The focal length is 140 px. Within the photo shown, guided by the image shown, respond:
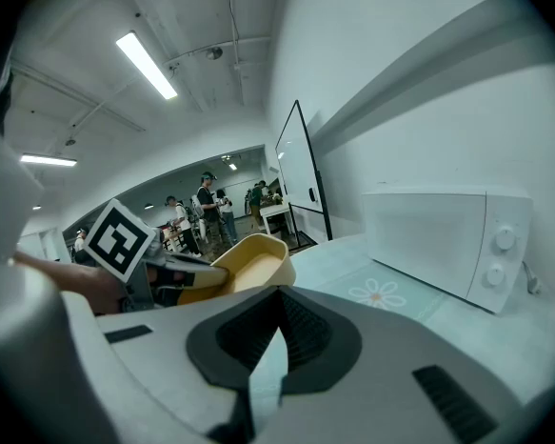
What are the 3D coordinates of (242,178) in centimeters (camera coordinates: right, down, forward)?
(-123.0, -150.0, 481.1)

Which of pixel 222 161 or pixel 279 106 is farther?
pixel 222 161

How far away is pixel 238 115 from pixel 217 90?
2.251 ft

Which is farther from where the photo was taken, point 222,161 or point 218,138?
point 222,161

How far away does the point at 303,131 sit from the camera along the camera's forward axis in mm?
956

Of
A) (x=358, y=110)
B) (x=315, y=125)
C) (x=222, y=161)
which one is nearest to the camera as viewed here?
(x=358, y=110)

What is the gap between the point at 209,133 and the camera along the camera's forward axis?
8.520 ft

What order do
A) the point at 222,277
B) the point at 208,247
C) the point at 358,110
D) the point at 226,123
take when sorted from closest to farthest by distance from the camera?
the point at 222,277 → the point at 358,110 → the point at 226,123 → the point at 208,247

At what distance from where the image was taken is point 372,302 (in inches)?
12.26

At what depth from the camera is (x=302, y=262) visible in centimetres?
63.6

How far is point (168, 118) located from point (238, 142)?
1837mm

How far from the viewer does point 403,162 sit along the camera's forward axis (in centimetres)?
56.2

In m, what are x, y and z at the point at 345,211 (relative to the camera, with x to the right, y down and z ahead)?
(0.645, -0.094, 1.289)

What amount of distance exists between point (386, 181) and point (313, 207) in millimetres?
619

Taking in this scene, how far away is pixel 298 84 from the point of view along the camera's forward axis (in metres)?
1.002

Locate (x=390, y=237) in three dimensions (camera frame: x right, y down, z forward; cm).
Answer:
(34.2, 5.0, 36.5)

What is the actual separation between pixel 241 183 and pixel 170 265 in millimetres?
5012

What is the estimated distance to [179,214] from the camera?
3062 millimetres

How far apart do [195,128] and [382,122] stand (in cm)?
337.3

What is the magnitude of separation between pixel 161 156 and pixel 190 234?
76.59 inches

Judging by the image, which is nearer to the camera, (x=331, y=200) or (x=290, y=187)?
(x=331, y=200)

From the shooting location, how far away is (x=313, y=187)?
109.2 centimetres

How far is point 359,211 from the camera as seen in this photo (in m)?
1.073
